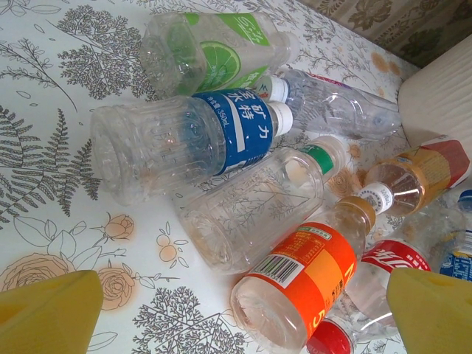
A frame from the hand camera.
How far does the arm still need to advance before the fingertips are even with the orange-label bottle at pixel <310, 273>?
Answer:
Ignoring sideways offset, the orange-label bottle at pixel <310, 273> is ahead of the fingertips along the gripper's axis by 7.5cm.
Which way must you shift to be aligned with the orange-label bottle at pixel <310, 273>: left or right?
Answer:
To center on the orange-label bottle at pixel <310, 273>, the arm must translate right.
